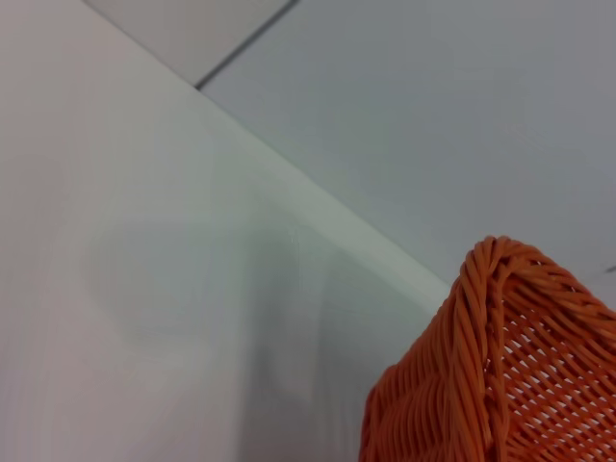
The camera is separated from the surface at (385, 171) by 0.423m.
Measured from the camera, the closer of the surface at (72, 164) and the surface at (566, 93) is the surface at (72, 164).
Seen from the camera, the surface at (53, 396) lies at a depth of 0.191m.
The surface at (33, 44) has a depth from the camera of 0.265m.
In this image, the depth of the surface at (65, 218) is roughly 0.231m.
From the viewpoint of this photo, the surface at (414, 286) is 0.472m away.
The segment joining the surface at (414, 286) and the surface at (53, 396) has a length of 0.329m.
